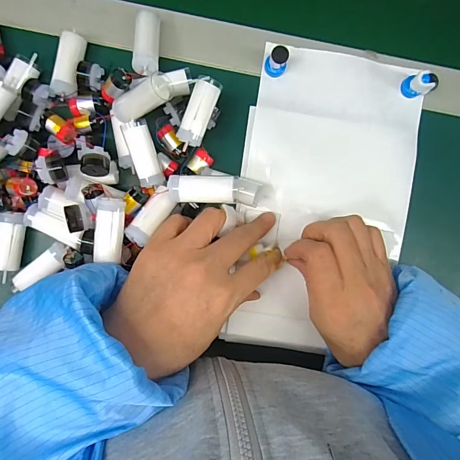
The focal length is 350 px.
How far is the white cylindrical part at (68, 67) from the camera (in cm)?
29.5
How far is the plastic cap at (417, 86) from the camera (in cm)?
30.8
